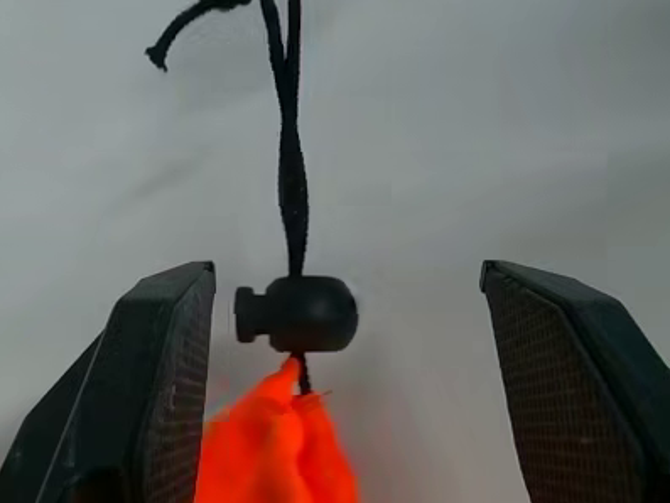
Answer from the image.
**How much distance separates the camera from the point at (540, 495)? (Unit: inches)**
3.4

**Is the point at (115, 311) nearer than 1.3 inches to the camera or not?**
no

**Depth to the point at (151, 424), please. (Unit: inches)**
2.5

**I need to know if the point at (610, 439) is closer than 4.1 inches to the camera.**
yes

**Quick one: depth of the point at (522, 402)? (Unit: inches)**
3.6

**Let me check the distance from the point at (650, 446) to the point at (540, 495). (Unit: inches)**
1.0

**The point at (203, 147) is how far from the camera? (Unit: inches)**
7.2

